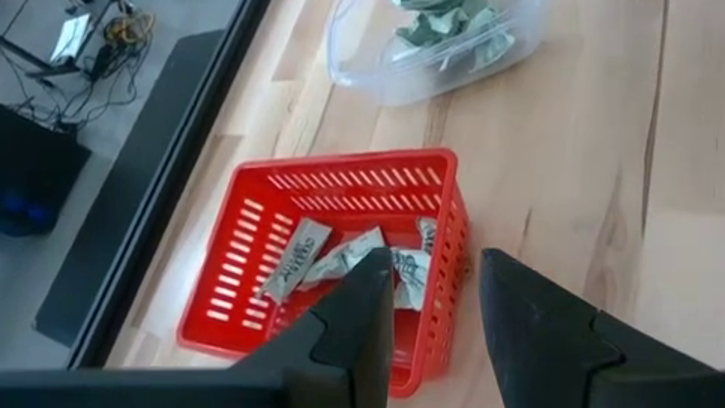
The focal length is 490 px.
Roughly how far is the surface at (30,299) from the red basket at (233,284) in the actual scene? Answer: Approximately 219.8 cm.
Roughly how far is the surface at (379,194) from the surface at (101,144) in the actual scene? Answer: Approximately 237.7 cm.
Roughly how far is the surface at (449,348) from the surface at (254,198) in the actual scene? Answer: Approximately 15.1 cm.
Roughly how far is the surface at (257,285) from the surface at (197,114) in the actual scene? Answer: Approximately 20.1 cm.
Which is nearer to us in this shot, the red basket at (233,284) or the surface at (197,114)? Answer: The red basket at (233,284).
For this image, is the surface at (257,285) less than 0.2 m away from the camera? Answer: No.
